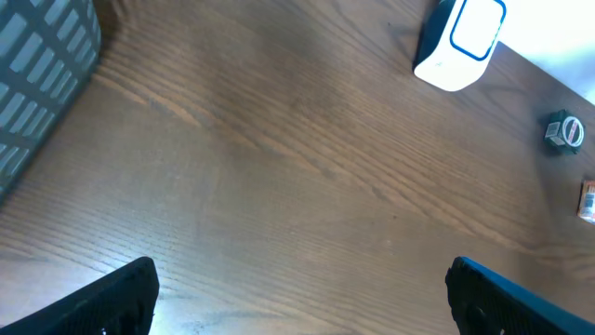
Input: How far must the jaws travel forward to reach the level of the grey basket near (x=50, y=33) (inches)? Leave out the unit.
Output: 6
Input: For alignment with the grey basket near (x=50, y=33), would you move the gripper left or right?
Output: left
